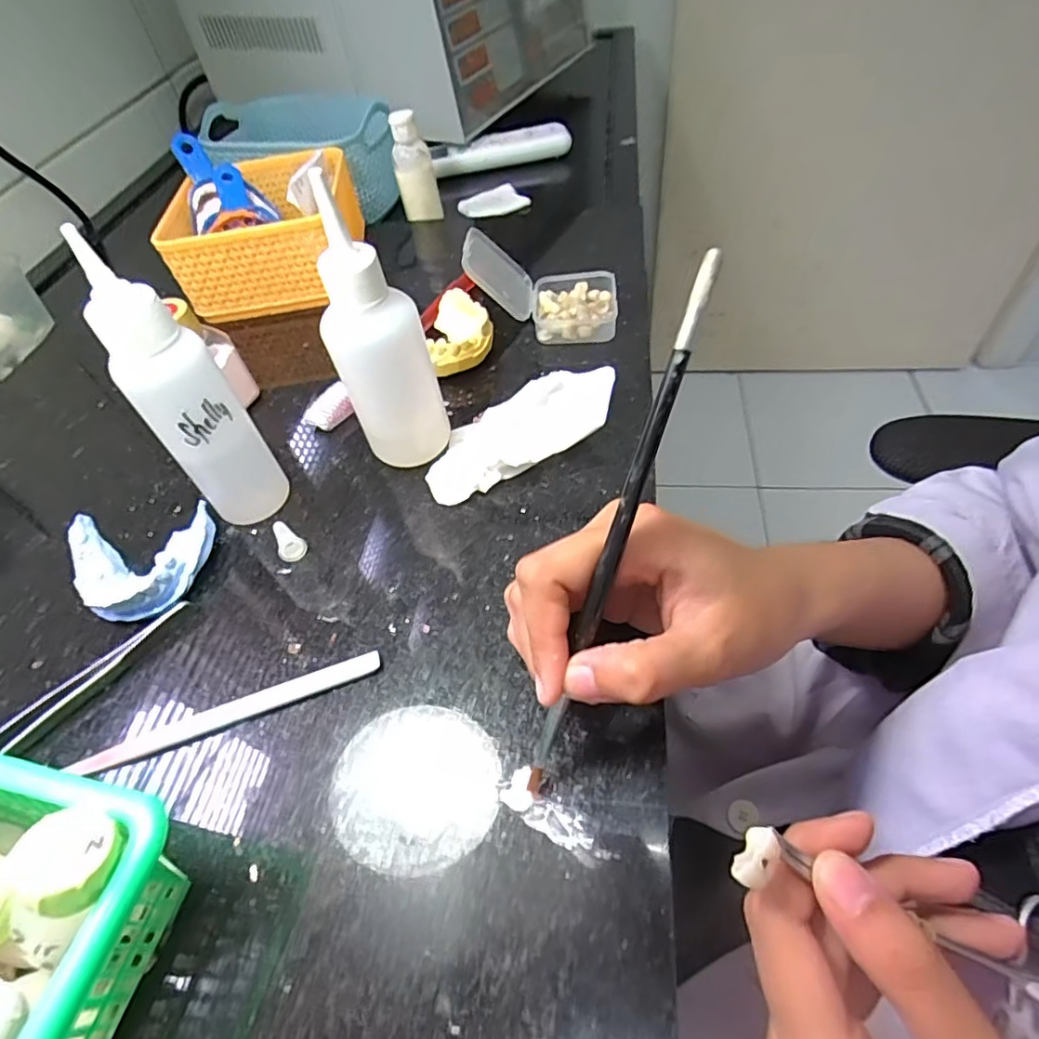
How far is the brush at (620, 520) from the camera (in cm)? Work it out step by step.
Edges: (718, 247), (529, 790)
Physical size across the view ≈ 18.8 cm
Apparent size = sqrt((718 - 529)^2 + (790 - 247)^2) = 575 px
Focal length ≈ 580 px
Depth = focal length * physical size / apparent size = 580 * 18.8 / 575 = 19.0 cm
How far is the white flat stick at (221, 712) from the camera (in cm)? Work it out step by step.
Edges: (69, 773), (381, 660)
Physical size across the view ≈ 14.2 cm
Apparent size = sqrt((381 - 69)^2 + (773 - 660)^2) = 332 px
Depth = focal length * physical size / apparent size = 580 * 14.2 / 332 = 24.8 cm
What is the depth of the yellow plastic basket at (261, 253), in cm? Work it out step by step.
Edges: (155, 250), (362, 213)
Physical size across the view ≈ 16.8 cm
Apparent size = sqrt((362 - 155)^2 + (250 - 213)^2) = 210 px
Depth = focal length * physical size / apparent size = 580 * 16.8 / 210 = 46.4 cm
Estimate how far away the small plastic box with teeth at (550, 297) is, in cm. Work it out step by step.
Edges: (462, 269), (617, 321)
Physical size across the view ≈ 10.8 cm
Apparent size = sqrt((617 - 462)^2 + (321 - 269)^2) = 163 px
Depth = focal length * physical size / apparent size = 580 * 10.8 / 163 = 38.4 cm
